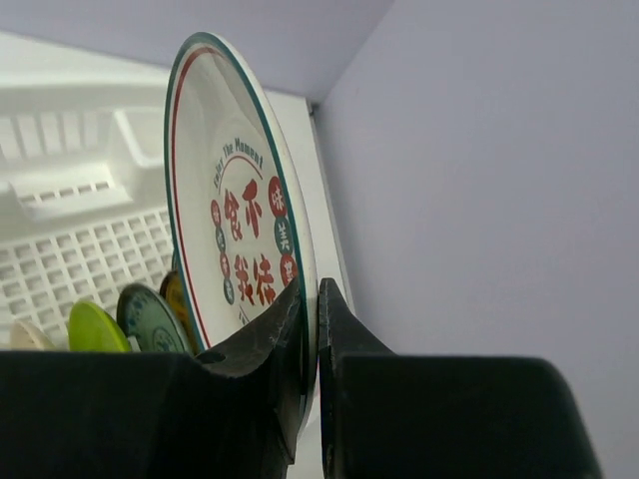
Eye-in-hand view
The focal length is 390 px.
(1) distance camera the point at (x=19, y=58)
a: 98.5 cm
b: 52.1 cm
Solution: b
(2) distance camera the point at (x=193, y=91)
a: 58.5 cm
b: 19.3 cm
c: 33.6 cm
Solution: b
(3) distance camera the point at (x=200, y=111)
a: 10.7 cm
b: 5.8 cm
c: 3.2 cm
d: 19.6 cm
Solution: d
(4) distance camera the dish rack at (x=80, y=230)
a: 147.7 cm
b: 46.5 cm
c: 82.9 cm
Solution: b
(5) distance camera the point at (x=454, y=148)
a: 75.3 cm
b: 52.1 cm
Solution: b
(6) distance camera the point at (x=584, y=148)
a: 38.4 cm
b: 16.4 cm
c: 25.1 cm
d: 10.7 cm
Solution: a
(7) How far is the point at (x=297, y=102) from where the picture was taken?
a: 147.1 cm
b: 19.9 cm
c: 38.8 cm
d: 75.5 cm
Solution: d
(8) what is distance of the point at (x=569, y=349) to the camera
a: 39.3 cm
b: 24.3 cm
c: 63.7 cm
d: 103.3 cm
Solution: a
